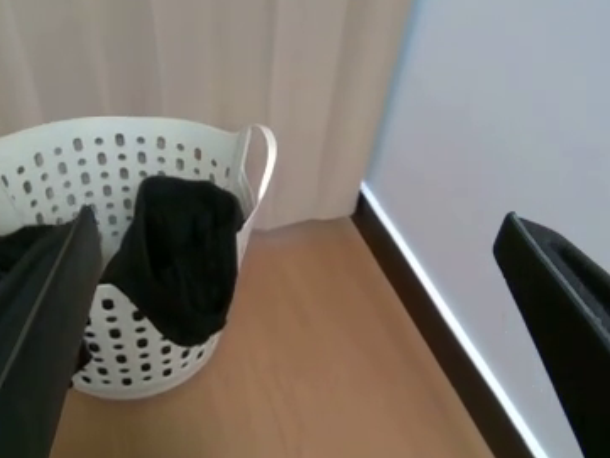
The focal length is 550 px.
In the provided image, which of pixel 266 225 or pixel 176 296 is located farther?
pixel 266 225

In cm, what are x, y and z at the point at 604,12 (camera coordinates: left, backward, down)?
(-30.2, -59.5, -21.9)

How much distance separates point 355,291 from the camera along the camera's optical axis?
1.07 metres

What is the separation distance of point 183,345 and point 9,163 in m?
0.44

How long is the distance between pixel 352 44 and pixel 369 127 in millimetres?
166

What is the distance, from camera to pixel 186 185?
0.70 meters

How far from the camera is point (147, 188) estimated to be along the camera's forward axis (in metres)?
0.69

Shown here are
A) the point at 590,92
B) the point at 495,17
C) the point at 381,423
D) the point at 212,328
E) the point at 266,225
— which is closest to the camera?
the point at 212,328

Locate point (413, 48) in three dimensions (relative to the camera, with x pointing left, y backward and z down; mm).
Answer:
(-169, -903, -286)

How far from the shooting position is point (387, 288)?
108.5 centimetres

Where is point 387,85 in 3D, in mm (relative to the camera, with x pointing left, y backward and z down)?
(-137, -960, -243)

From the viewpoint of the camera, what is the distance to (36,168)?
824 mm

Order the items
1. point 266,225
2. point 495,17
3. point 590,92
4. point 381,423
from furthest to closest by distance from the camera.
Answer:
point 266,225, point 381,423, point 495,17, point 590,92

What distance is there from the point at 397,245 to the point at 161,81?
1.689 feet

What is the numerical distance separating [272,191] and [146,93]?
31.7 cm

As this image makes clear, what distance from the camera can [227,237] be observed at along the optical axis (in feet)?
1.95

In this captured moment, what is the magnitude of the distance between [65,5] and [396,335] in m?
0.74

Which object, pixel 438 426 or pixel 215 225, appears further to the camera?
pixel 438 426

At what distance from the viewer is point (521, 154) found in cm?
73.1

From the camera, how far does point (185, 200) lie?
69.1cm

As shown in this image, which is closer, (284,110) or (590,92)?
(590,92)

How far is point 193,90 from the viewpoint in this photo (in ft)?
2.82

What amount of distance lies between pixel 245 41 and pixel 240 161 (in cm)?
18.2
